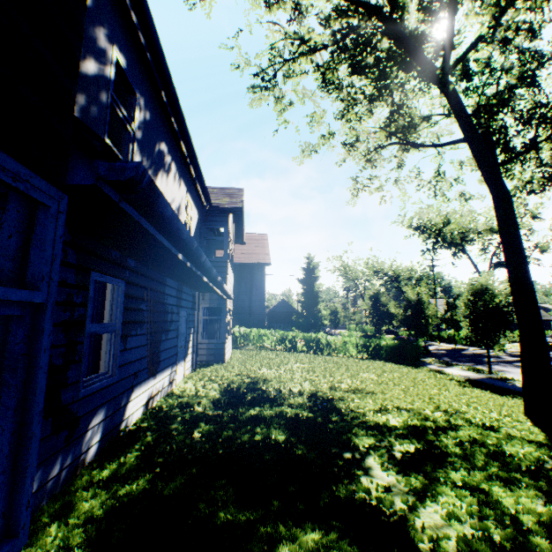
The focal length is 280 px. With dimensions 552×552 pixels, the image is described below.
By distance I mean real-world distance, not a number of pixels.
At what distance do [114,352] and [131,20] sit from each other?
212 inches

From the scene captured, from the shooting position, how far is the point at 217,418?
551cm

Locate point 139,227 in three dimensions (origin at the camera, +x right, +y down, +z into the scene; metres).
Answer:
(-1.23, -0.43, 2.53)

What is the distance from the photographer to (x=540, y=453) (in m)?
5.32

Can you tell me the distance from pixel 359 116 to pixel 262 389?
14.3 m

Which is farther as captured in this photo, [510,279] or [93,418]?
[510,279]

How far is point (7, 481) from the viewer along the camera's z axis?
1.17 metres

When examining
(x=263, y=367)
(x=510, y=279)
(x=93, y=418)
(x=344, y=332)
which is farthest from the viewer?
(x=344, y=332)

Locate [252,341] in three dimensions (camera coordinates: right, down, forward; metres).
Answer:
(-1.74, 4.88, 20.79)

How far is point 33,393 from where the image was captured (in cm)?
126

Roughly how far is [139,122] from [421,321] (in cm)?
2593

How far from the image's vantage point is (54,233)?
137 centimetres

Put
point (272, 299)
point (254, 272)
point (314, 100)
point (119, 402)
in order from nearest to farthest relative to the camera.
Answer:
1. point (119, 402)
2. point (314, 100)
3. point (254, 272)
4. point (272, 299)

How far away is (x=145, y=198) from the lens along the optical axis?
75.6 inches

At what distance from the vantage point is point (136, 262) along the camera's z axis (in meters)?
5.21

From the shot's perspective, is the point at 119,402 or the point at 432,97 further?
the point at 432,97

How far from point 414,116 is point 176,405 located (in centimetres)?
1854

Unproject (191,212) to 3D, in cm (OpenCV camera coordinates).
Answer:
(-302, -226, 1005)

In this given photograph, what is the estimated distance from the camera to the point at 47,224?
1329mm

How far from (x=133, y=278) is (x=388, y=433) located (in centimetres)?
561

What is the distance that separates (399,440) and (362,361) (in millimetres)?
14102

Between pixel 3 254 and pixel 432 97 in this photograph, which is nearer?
pixel 3 254

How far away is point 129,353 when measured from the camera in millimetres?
4956
